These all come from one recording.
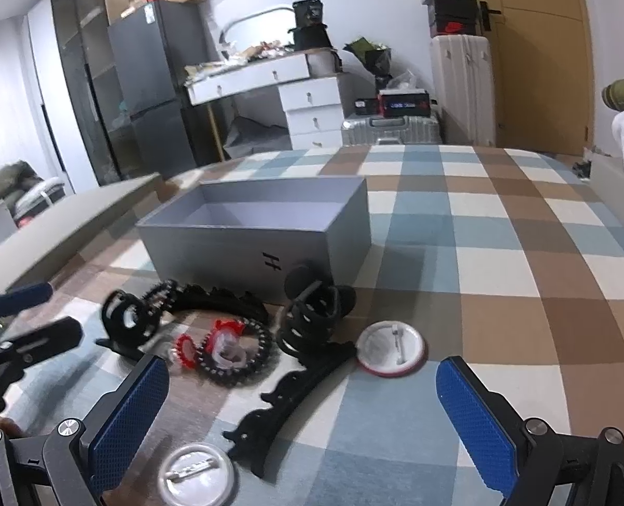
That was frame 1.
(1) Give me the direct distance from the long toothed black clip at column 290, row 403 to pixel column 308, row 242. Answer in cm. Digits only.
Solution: 9.6
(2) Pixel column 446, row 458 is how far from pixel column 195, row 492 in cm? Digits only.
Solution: 12.1
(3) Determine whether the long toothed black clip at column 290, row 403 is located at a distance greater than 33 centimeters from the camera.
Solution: No.
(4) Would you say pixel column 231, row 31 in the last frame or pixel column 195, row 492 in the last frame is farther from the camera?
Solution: pixel column 231, row 31 in the last frame
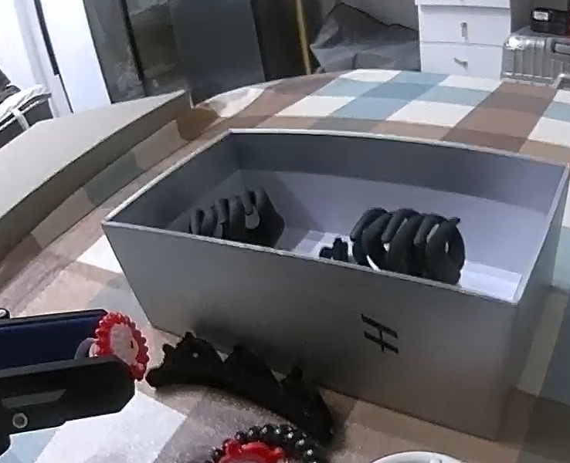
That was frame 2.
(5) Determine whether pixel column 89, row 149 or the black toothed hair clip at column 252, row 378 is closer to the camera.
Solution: black toothed hair clip at column 252, row 378
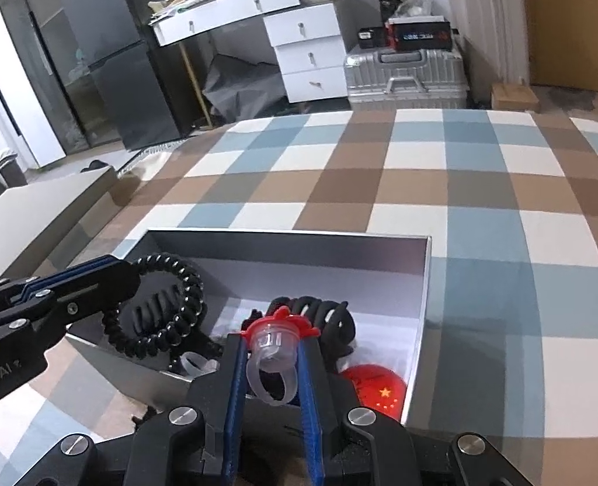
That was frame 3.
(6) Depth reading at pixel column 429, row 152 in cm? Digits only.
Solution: 36.2
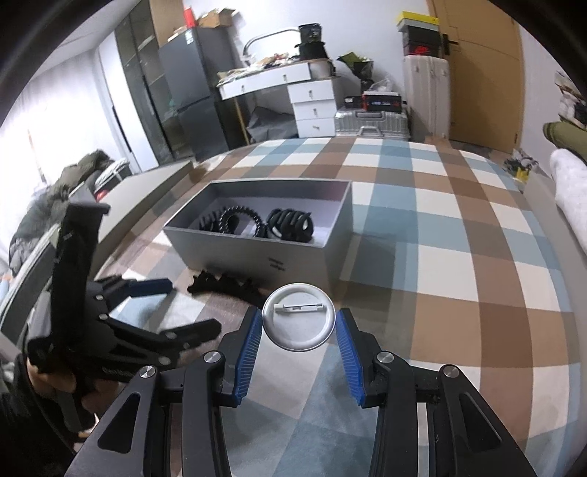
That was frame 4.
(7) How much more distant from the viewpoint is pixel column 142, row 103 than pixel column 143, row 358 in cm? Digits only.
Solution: 161.2
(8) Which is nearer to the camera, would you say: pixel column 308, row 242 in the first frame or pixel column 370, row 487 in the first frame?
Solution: pixel column 370, row 487 in the first frame
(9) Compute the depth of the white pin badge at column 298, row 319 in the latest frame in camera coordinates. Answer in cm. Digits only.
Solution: 12.6
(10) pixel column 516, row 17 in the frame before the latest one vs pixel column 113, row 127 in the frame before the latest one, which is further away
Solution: pixel column 113, row 127 in the frame before the latest one
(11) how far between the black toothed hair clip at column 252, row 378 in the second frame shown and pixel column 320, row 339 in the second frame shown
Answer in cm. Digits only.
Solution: 3.6
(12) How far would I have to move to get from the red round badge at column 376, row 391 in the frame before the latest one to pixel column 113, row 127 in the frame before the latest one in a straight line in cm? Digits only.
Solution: 261.1
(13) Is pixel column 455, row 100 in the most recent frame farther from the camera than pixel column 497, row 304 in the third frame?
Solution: Yes.
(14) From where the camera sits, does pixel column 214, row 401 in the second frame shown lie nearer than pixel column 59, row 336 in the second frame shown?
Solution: No.
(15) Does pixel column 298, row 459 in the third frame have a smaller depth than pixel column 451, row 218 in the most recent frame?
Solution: Yes.
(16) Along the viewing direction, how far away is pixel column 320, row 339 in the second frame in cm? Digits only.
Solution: 16.4
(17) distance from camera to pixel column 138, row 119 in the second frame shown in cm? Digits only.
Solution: 46.7
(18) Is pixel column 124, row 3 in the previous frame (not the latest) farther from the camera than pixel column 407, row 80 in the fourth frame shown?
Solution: Yes.
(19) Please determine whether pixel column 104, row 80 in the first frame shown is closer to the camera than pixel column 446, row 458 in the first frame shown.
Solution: No.
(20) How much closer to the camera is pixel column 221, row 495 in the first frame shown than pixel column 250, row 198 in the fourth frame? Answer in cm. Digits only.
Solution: 15.6
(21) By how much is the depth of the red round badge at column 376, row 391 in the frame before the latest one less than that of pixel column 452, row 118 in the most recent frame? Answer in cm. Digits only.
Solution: 120.7
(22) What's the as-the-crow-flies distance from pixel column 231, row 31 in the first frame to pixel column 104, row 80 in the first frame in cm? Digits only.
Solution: 112.1
